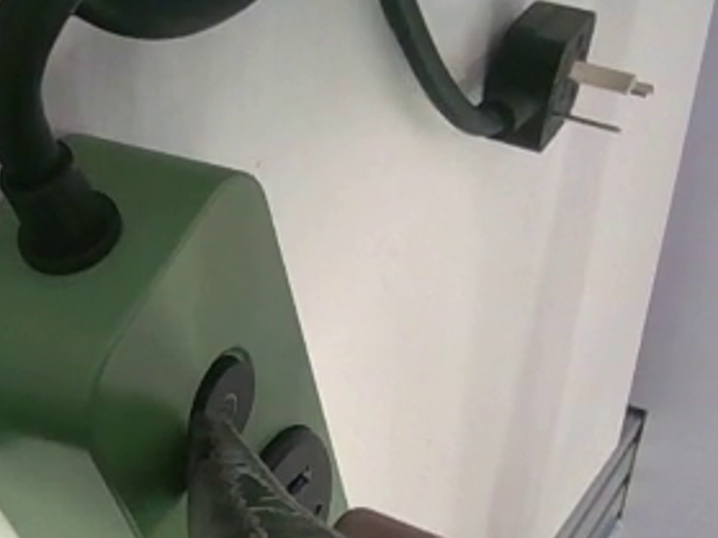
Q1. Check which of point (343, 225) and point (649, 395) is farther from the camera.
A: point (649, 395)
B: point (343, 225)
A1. A

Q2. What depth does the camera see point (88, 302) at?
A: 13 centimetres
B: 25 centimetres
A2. A

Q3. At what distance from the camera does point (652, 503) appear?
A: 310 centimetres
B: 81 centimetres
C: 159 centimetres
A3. B

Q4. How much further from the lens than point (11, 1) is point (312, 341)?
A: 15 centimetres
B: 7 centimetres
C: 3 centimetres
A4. A

